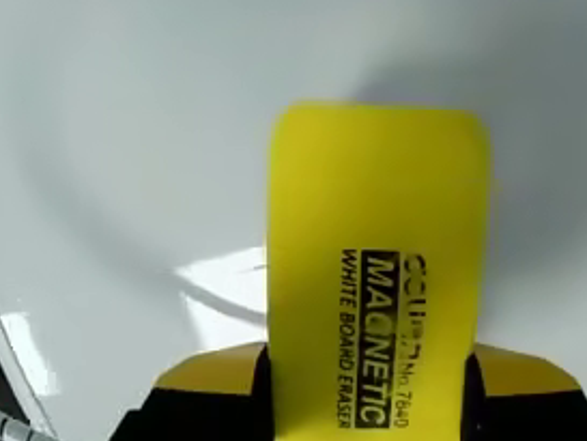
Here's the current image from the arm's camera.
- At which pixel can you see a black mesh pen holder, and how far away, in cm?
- There isn't a black mesh pen holder in this view.
- Compute the depth of point (456,164) in camera coordinates. Answer in cm.
- 9.0 centimeters
- Need depth of the eraser @ (375,297) from the camera. Answer in cm.
- 9.3 centimeters
- What distance is point (347,302) from the camera at in cm?
- 9.3 centimeters
